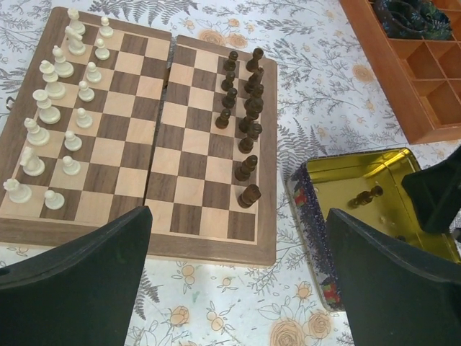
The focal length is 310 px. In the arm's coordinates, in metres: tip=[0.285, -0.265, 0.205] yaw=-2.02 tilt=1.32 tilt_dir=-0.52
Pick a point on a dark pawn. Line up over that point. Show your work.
Dark pawn: at (257, 54)
Going straight down, the gripper lands at: (188, 271)
Error right in the picture: about 0.060 m
Error up in the picture: about 0.265 m
Picture right, in the arm's axes = (cos(yaw), sin(yaw)) = (cos(-2.02), sin(-2.02)) = (-0.434, -0.901)
Picture up, in the arm's axes = (-sin(yaw), cos(yaw)) = (0.901, -0.434)
Move = error right * picture right + error up * picture up = 0.060 * (-0.434, -0.901) + 0.265 * (0.901, -0.434) = (0.213, -0.169) m
Target = tip + move = (0.285, -0.265) + (0.213, -0.169) = (0.498, -0.434) m
Length of the move = sqrt(0.213^2 + (-0.169)^2) = 0.272 m
Lined up already (within 0.02 m)? 0.272 >= 0.02, so no
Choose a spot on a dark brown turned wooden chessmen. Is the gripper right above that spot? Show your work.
Dark brown turned wooden chessmen: at (251, 194)
Going straight down, the gripper lands at: (188, 271)
Error right in the picture: about 0.052 m
Error up in the picture: about 0.070 m
Picture right, in the arm's axes = (cos(yaw), sin(yaw)) = (cos(-2.02), sin(-2.02)) = (-0.434, -0.901)
Picture up, in the arm's axes = (-sin(yaw), cos(yaw)) = (0.901, -0.434)
Move = error right * picture right + error up * picture up = 0.052 * (-0.434, -0.901) + 0.070 * (0.901, -0.434) = (0.041, -0.077) m
Target = tip + move = (0.285, -0.265) + (0.041, -0.077) = (0.326, -0.342) m
Length of the move = sqrt(0.041^2 + (-0.077)^2) = 0.087 m
Lined up (within 0.02 m)? 0.087 >= 0.02, so no
